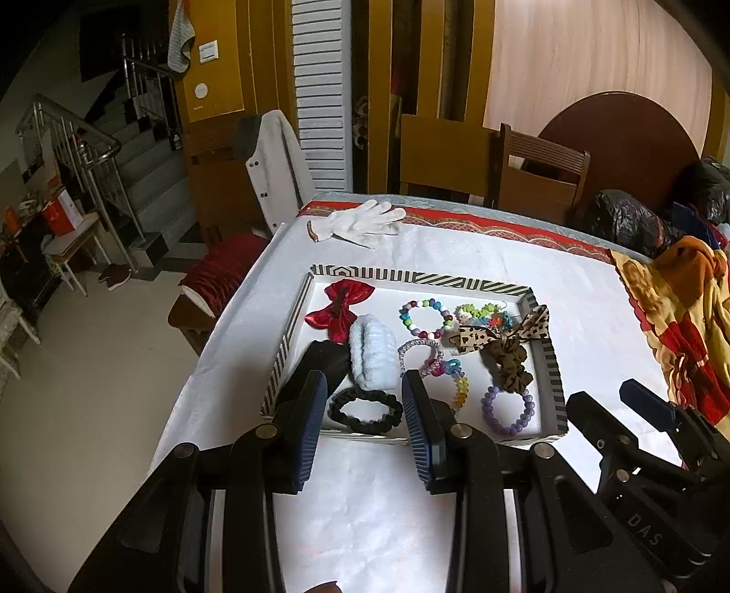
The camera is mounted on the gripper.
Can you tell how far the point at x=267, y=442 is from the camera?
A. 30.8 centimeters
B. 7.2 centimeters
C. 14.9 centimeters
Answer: B
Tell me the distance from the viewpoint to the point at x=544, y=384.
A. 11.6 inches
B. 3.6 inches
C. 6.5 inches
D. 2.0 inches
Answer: A
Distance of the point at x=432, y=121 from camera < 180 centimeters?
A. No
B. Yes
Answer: B
